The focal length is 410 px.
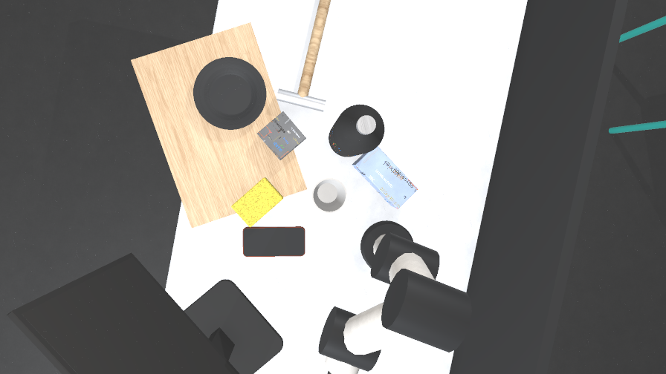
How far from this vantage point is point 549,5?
0.875m

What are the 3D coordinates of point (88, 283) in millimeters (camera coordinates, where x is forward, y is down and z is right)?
(653, 153, -387)

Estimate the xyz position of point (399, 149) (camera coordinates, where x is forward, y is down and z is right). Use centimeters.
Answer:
(97.8, -8.9, 15.7)

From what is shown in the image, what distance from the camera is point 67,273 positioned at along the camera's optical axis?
1.768 metres

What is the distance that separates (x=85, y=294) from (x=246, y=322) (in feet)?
1.332

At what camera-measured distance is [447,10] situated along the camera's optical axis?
97.0cm

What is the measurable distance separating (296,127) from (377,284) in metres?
0.419

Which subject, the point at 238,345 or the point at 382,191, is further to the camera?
the point at 238,345

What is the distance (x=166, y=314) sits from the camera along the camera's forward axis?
30.88 inches

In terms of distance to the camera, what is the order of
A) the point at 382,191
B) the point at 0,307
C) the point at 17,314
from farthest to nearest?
the point at 0,307
the point at 382,191
the point at 17,314

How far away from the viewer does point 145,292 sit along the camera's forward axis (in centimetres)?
77.6

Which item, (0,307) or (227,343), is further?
(0,307)

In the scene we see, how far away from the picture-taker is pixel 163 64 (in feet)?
3.059

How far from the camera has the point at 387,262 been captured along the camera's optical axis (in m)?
0.750

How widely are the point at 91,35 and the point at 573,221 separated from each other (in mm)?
1883

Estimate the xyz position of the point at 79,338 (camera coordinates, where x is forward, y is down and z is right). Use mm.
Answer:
(559, 204, -342)

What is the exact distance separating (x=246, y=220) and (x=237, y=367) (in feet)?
1.149

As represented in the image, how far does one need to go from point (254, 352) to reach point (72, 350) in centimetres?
49.4

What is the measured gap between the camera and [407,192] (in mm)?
906

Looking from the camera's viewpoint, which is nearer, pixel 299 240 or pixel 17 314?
pixel 17 314

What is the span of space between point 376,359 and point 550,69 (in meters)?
0.661

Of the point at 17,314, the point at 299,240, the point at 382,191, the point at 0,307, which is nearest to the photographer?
the point at 17,314

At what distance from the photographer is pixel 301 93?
0.930 metres
